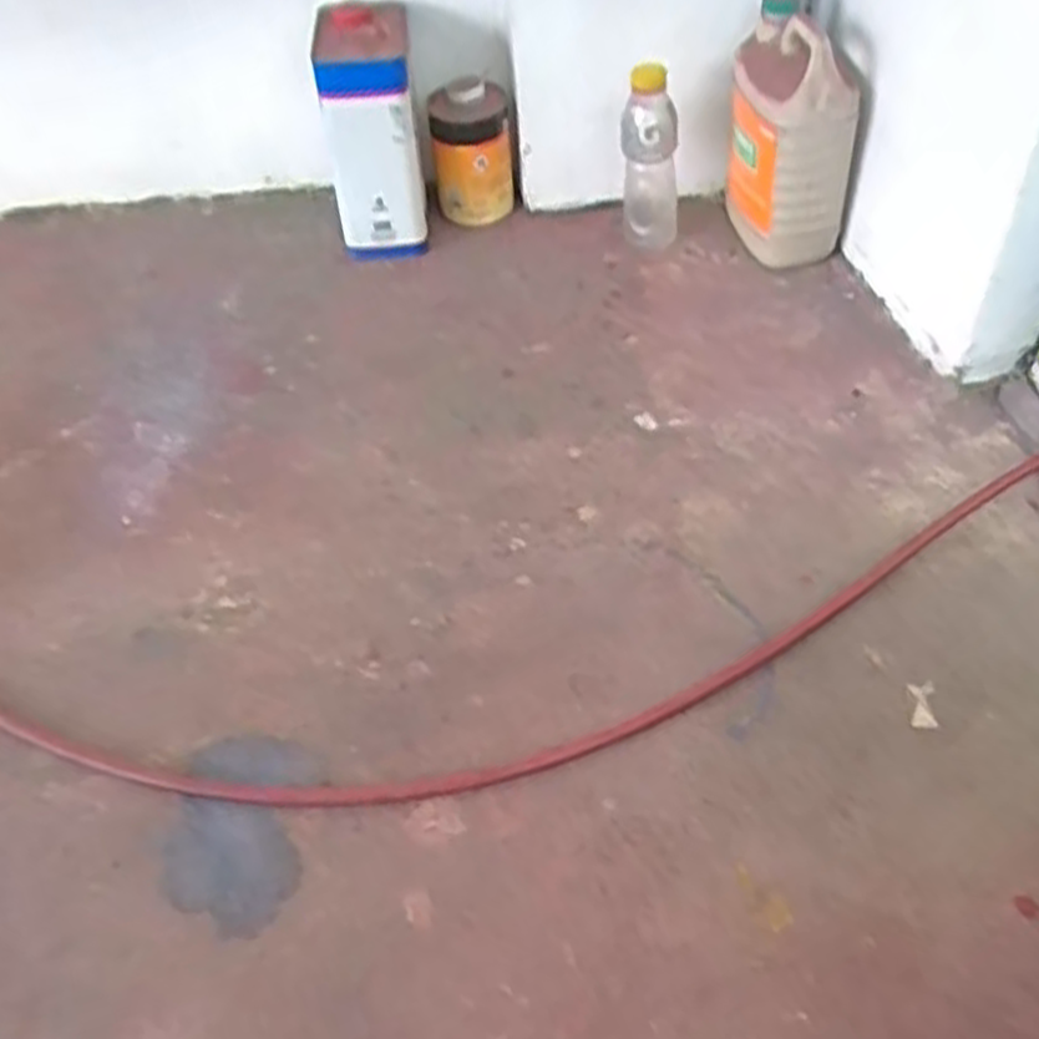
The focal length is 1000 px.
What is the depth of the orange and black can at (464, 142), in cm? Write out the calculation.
Edges: (465, 76), (477, 227)
Real span ≈ 19.1 cm
Apparent span = √((477 − 465)² + (227 − 76)²) = 151 px
Depth = focal length × real span / apparent span = 1000 × 19.1 / 151 = 126.5 cm
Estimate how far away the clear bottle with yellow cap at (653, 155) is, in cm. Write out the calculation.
Edges: (650, 61), (650, 249)
Real span ≈ 22.2 cm
Apparent span = 249 − 61 = 188 px
Depth = focal length × real span / apparent span = 1000 × 22.2 / 188 = 118.1 cm
